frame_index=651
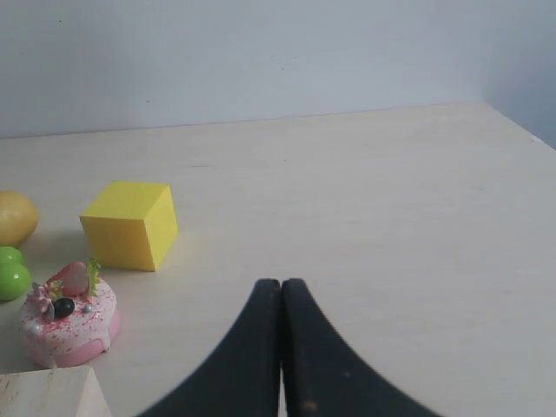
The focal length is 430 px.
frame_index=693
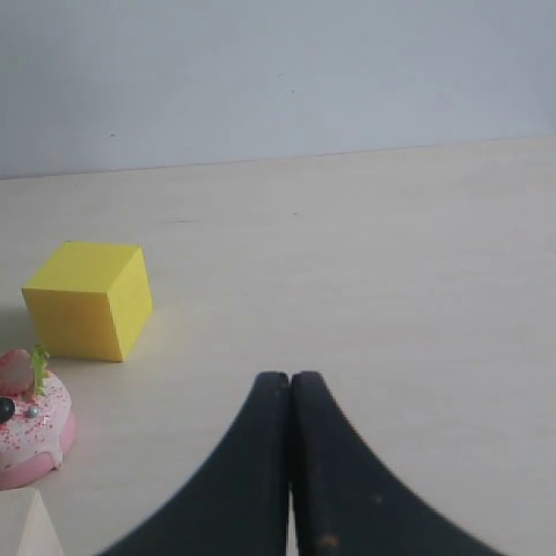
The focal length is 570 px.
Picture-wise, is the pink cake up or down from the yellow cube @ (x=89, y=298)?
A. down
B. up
A.
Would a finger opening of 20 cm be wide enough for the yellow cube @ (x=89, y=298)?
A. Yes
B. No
A.
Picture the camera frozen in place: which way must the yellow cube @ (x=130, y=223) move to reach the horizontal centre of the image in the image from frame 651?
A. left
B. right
B.
